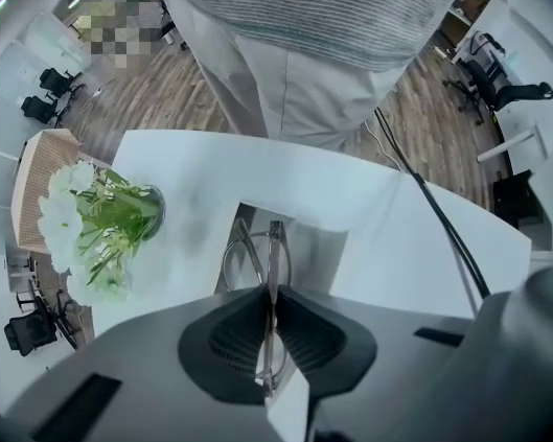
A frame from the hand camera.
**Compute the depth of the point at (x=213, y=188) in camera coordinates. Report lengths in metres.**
0.155

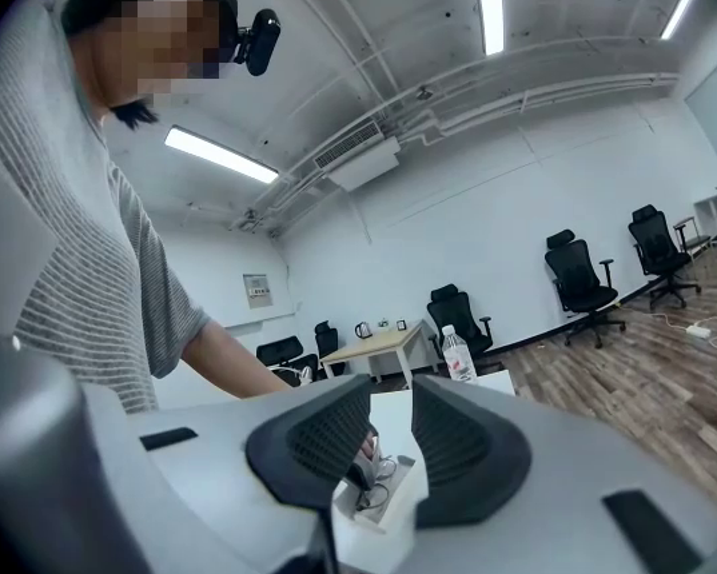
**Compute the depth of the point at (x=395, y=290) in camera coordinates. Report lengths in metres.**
2.815

